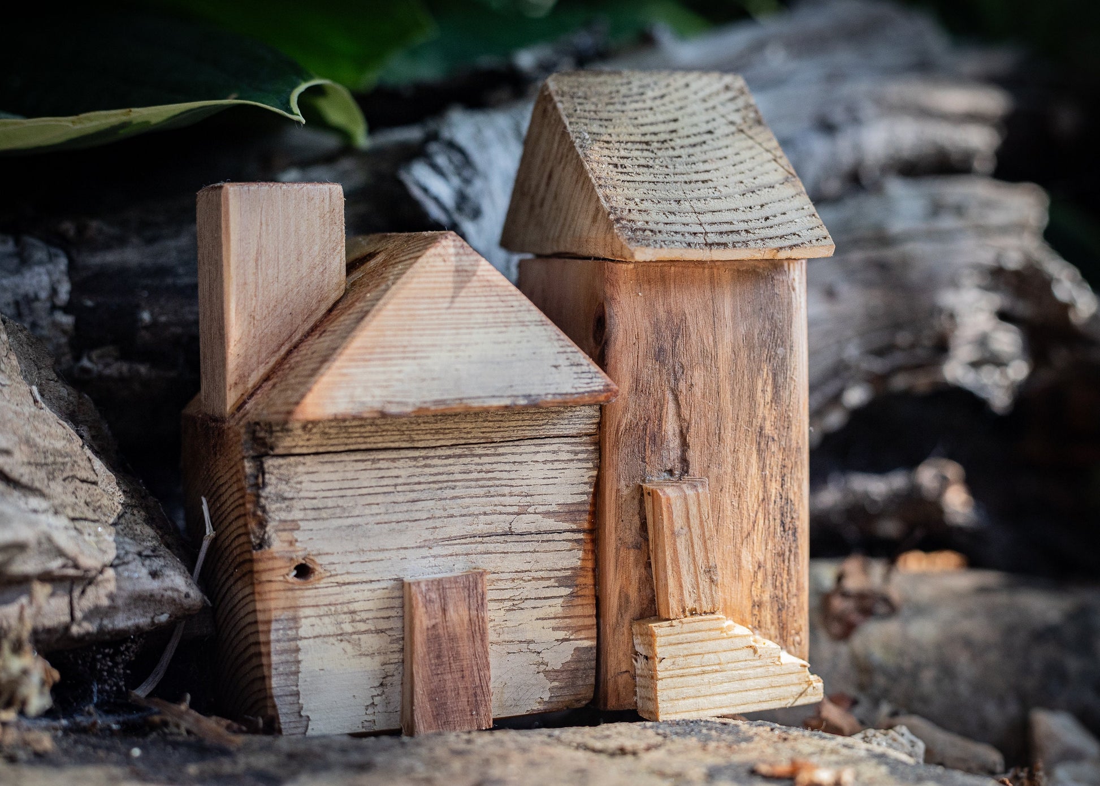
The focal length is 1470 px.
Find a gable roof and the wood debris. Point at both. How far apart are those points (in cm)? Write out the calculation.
Gable roof: pixel (426, 341), depth ≈ 32.5 cm
Wood debris: pixel (193, 721), depth ≈ 31.7 cm
Gap in the image plane ≈ 9.6 cm
Depth gap = 32.5 - 31.7 = 0.8 cm
Total distance = √(gap in the image plane² + depth gap²) = √(9.6² + 0.8²) = 9.6 cm
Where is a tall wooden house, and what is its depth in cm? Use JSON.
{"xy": [687, 375], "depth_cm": 35.5}
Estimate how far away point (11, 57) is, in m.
0.445
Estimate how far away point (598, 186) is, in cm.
35.0
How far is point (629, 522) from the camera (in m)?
0.353
